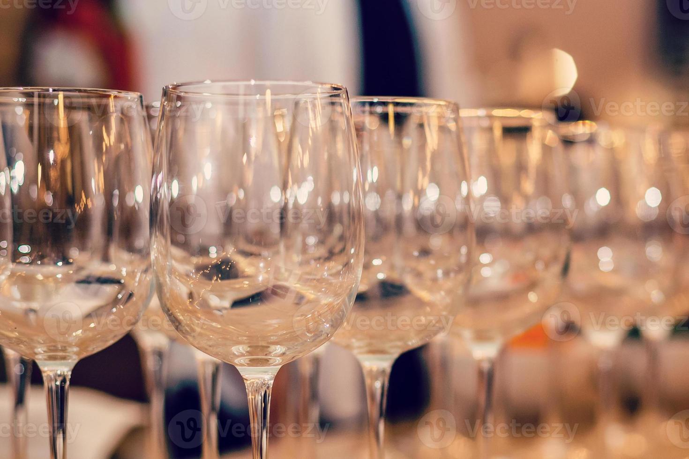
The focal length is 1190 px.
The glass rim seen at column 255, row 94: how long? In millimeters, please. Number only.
74
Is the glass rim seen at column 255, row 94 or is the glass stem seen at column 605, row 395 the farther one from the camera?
glass stem
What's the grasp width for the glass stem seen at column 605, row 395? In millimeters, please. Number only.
10
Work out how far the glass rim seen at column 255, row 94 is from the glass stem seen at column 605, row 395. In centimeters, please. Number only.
38.1
